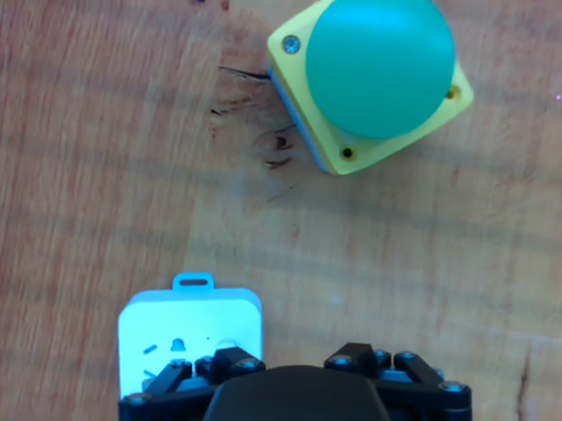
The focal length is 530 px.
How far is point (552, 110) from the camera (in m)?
0.310
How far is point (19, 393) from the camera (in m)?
0.302
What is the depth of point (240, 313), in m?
0.280
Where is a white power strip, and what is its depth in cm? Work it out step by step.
Pixel: (183, 322)
Edge pixels: (118, 344), (260, 305)
Apparent size = √((260 - 118)² + (344 - 305)²) = 147 px
Real size ≈ 7.6 cm
Depth = focal length × real size / apparent size = 530 × 7.6 / 147 = 27.4 cm
